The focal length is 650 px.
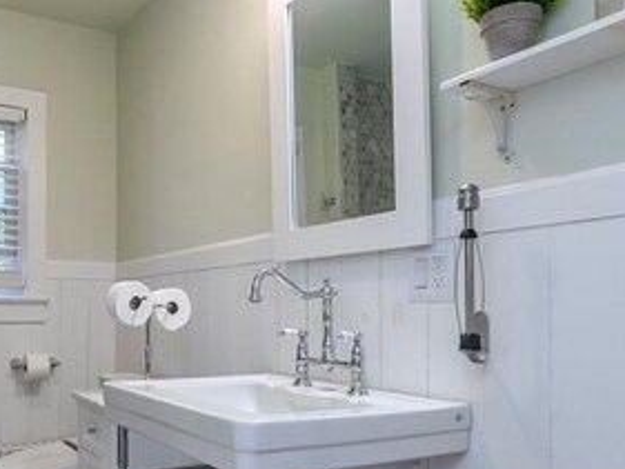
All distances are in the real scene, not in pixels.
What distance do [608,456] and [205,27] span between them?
6.54 ft

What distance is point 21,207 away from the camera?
295cm

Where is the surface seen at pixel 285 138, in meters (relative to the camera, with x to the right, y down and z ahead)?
(-0.09, -0.29, 2.03)

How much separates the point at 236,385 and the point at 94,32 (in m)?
2.21

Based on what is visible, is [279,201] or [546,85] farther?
[279,201]

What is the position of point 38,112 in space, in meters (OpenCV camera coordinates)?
(-1.32, -0.59, 3.00)

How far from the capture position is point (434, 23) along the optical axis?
1607 mm

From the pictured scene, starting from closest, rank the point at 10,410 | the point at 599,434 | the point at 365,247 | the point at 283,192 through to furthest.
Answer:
the point at 599,434 < the point at 365,247 < the point at 283,192 < the point at 10,410

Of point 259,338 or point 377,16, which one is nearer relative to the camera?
point 377,16

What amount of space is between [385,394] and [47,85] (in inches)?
92.0

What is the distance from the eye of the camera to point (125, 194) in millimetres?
3138

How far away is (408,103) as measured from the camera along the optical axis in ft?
5.26

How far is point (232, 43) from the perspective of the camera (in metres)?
2.37

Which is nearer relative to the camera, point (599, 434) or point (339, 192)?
point (599, 434)

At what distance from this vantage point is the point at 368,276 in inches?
68.6

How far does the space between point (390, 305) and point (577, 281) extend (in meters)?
0.48

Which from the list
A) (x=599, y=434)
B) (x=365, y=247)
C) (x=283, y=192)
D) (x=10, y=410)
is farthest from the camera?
(x=10, y=410)

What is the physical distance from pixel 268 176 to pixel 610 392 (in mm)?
1228

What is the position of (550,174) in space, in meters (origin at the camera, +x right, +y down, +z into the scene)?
(0.44, -0.11, 1.35)

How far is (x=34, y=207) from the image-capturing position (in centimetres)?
295

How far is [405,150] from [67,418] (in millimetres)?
2212

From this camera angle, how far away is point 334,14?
6.16 ft

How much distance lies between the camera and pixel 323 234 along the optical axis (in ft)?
6.10
